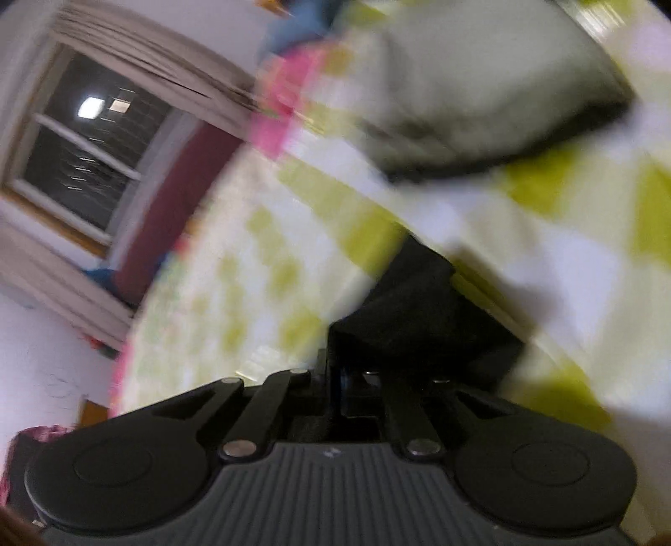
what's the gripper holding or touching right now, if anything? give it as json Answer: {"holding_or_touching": "black cloth"}
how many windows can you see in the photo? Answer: there's one window.
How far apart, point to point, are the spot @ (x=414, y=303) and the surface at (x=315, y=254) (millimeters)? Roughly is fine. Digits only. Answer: 200
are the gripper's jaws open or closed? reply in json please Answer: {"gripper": "closed"}
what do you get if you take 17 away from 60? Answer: 60 minus 17 is 43.
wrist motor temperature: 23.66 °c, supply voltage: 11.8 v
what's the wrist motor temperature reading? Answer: the wrist motor temperature is 23.66 °c.
